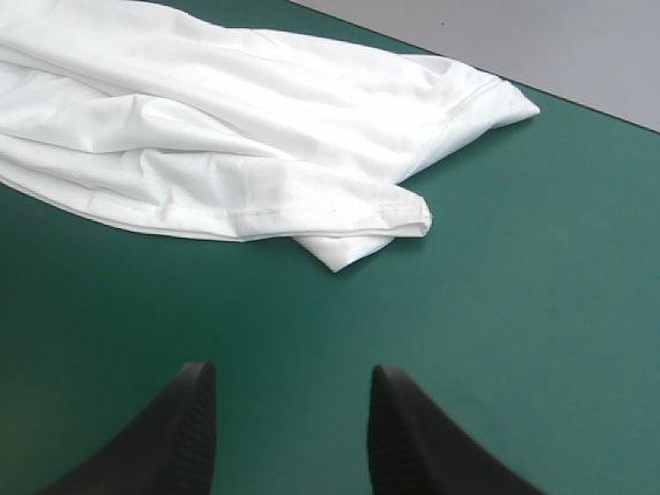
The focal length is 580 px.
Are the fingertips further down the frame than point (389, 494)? No.
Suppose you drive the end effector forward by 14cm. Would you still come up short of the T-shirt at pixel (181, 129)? Yes.
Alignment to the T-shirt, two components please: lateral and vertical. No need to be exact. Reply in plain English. Approximately 8cm left and 1cm up.
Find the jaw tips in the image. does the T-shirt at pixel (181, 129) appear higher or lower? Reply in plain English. In the image, the T-shirt at pixel (181, 129) appears higher than the jaw tips.
